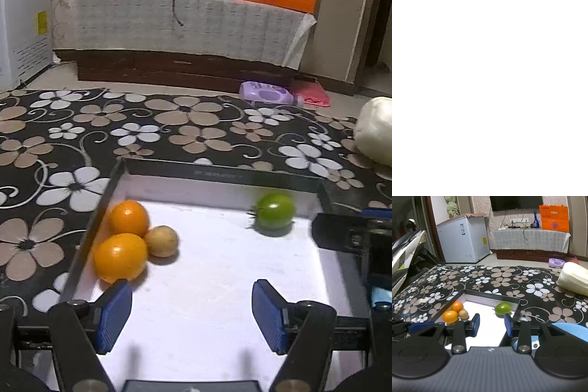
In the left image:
[request] How far is the cloth-covered cabinet at pixel (189, 24) from where the picture was taken?
A. 75.3 centimeters
B. 153.6 centimeters
C. 36.9 centimeters
[reply] B. 153.6 centimeters
[request] Looking at this photo, is the shallow black-rimmed white tray at pixel (109, 199) farther from the camera than the spot at (385, 33)?
A. Yes
B. No
[reply] B. No
[request] Let me check the distance from the cloth-covered cabinet at pixel (189, 24) to the spot at (89, 349).
A. 95.7 centimeters
B. 303.3 centimeters
C. 170.4 centimeters
[reply] C. 170.4 centimeters
[request] Estimate the extra distance from the camera to the spot at (293, 12) compared with the green tomato at pixel (275, 209).
A. 251.0 centimeters
B. 117.3 centimeters
C. 537.2 centimeters
[reply] B. 117.3 centimeters
[request] The spot at (204, 206): how much farther than the spot at (21, 276)?
A. 7.8 centimeters
B. 4.7 centimeters
[reply] A. 7.8 centimeters
[request] What's the spatial distance between the green tomato at pixel (275, 209) and the small tan fruit at pixel (162, 241)?
A. 1.1 centimeters
B. 4.7 centimeters
C. 2.3 centimeters
D. 9.5 centimeters
[reply] D. 9.5 centimeters
[request] The spot at (41, 77) nearer to the lens than the small tan fruit at pixel (162, 241)?
A. Yes
B. No
[reply] B. No
[request] Let me know the depth of the spot at (89, 349).
A. 16.0 centimeters
B. 10.9 centimeters
C. 5.0 centimeters
D. 7.4 centimeters
[reply] D. 7.4 centimeters
